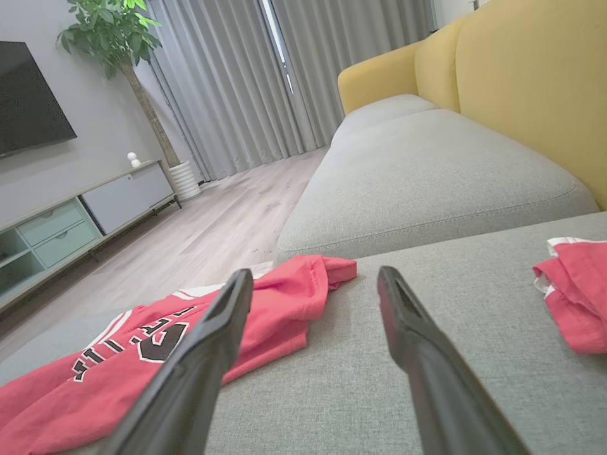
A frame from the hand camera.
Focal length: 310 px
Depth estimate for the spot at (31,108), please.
2.22 m.
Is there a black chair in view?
No.
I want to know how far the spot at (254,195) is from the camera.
2.56 m.
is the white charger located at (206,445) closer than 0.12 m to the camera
I can't answer that: there isn't a white charger in the photo.
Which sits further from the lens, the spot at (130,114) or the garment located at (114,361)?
The spot at (130,114).
